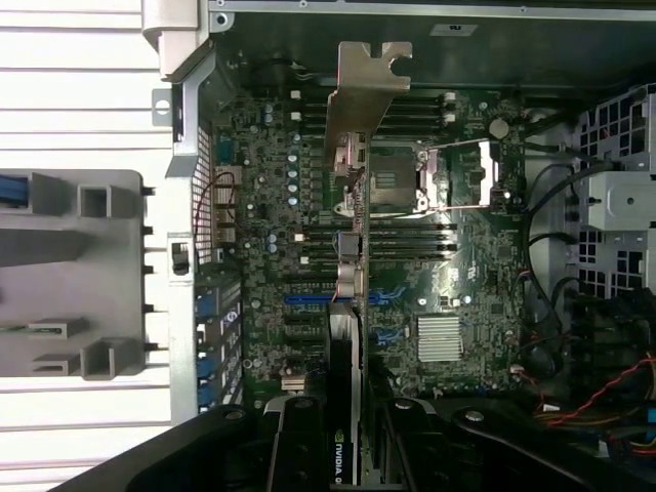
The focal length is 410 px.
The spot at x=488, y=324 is 15 millimeters above the tabletop.
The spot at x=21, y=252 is 90 millimeters above the tabletop.
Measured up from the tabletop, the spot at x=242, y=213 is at 22 millimeters.
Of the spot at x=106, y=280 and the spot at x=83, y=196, the spot at x=106, y=280 is lower.
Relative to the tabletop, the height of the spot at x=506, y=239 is 15 millimeters.
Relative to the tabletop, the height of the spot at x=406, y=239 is 18 millimeters.
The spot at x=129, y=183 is 0 millimeters above the tabletop.
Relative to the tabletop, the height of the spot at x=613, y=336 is 86 millimeters.
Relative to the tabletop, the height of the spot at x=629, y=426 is 118 millimeters.
